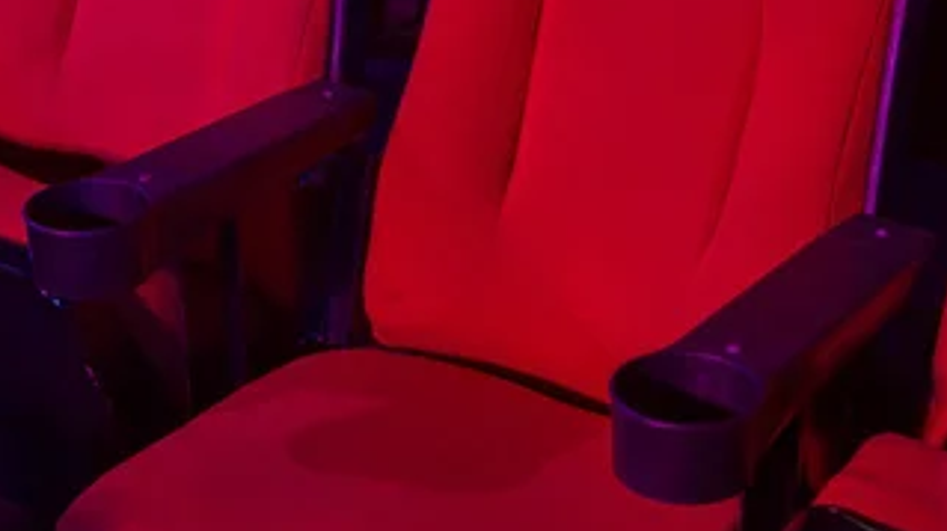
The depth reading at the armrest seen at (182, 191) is 9.1 feet.
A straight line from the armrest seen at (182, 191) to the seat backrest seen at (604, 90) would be 1.5 feet long.
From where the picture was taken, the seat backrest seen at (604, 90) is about 9.7 feet away.
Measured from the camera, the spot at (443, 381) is 9.8 feet away.
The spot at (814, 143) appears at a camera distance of 9.2 feet.
